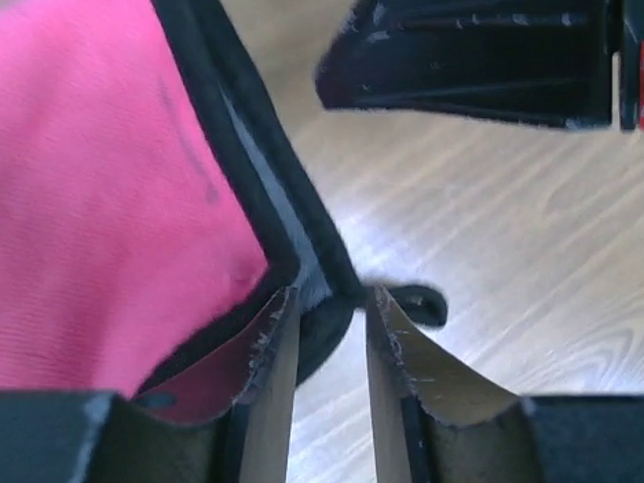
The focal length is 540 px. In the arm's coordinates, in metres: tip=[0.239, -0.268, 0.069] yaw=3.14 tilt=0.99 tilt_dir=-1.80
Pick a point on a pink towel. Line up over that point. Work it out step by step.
Pink towel: at (73, 234)
Going straight down, the gripper lands at: (281, 288)
Error right in the picture: about -0.070 m
Error up in the picture: about 0.018 m
Picture right, in the arm's axes = (cos(yaw), sin(yaw)) = (cos(3.14), sin(3.14)) = (-1.000, 0.002)
Picture up, in the arm's axes = (-sin(yaw), cos(yaw)) = (-0.002, -1.000)
Move = error right * picture right + error up * picture up = -0.070 * (-1.000, 0.002) + 0.018 * (-0.002, -1.000) = (0.070, -0.018) m
Target = tip + move = (0.239, -0.268) + (0.070, -0.018) = (0.309, -0.286) m
Distance to move = sqrt(0.070^2 + (-0.018)^2) = 0.072 m
Lined up to begin with (within 0.02 m)? 0.072 >= 0.02, so no
